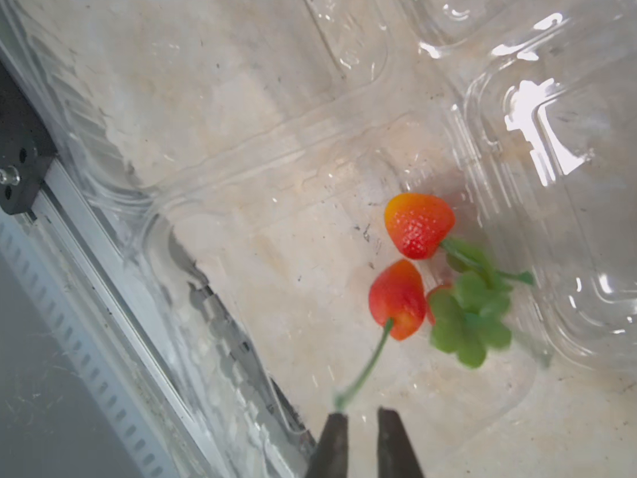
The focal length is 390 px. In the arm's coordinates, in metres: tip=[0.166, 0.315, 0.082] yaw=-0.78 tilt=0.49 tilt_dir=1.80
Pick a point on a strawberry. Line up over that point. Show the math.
Strawberry: at (419, 216)
Going straight down, the gripper lands at: (424, 316)
Error right in the picture: about -0.002 m
Error up in the picture: about 0.035 m
Picture right, in the arm's axes = (cos(yaw), sin(yaw)) = (cos(-0.78), sin(-0.78)) = (0.711, -0.703)
Picture up, in the arm's axes = (-sin(yaw), cos(yaw)) = (0.703, 0.711)
Move = error right * picture right + error up * picture up = -0.002 * (0.711, -0.703) + 0.035 * (0.703, 0.711) = (0.023, 0.026) m
New position = tip + move = (0.166, 0.315) + (0.023, 0.026) = (0.189, 0.341) m
Distance to move = sqrt(0.023^2 + 0.026^2) = 0.035 m
Lined up before the move (within 0.02 m)? 0.035 >= 0.02, so no
